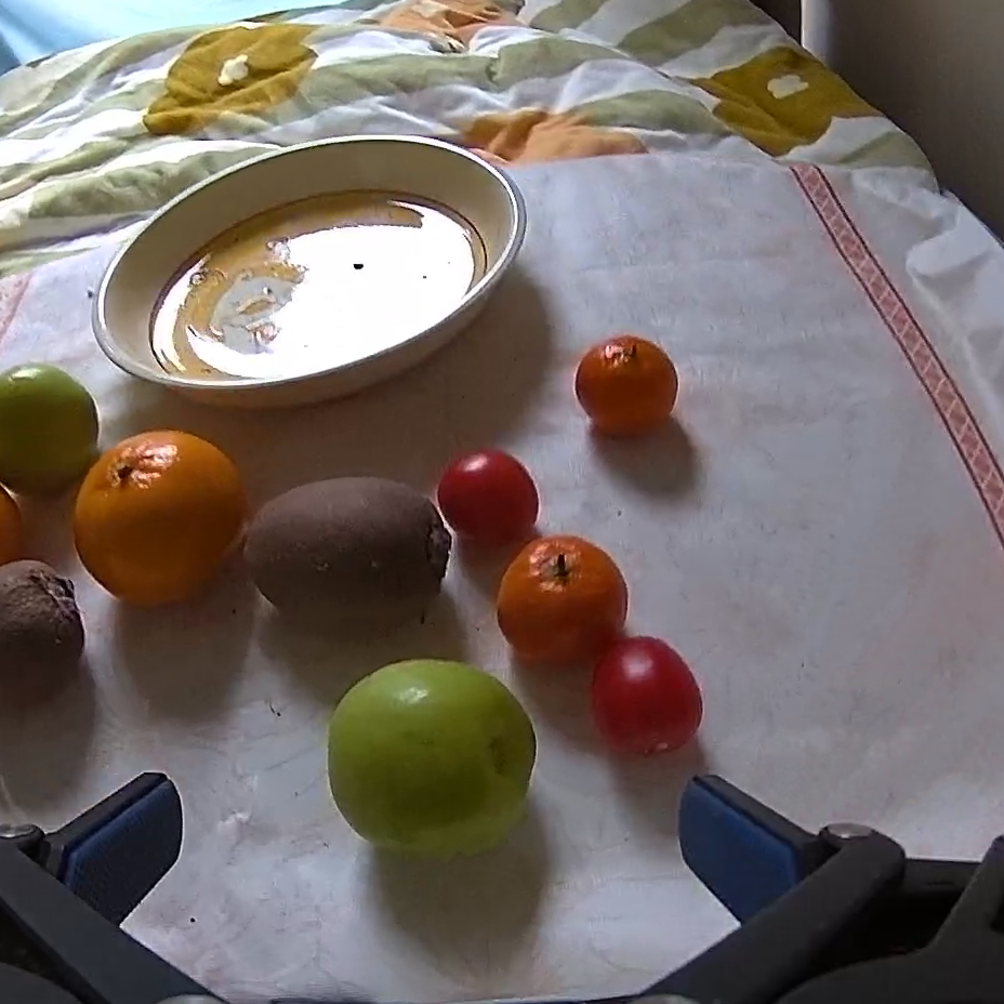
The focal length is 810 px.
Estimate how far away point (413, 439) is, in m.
0.300
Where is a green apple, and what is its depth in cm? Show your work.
Location: (426, 739)
Edge pixels: (328, 757), (533, 757)
Apparent size = 533 − 328 = 205 px
Physical size ≈ 5.1 cm
Distance from the camera = focal length × physical size / apparent size = 810 × 5.1 / 205 = 20.2 cm
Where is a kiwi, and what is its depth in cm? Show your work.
Location: (343, 554)
Edge pixels: (245, 563), (450, 544)
Apparent size = √((450 − 245)² + (563 − 544)²) = 206 px
Physical size ≈ 6.4 cm
Distance from the camera = focal length × physical size / apparent size = 810 × 6.4 / 206 = 25.2 cm
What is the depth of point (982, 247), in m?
0.281
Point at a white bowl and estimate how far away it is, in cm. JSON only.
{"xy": [426, 172], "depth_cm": 37.0}
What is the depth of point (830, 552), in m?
0.248
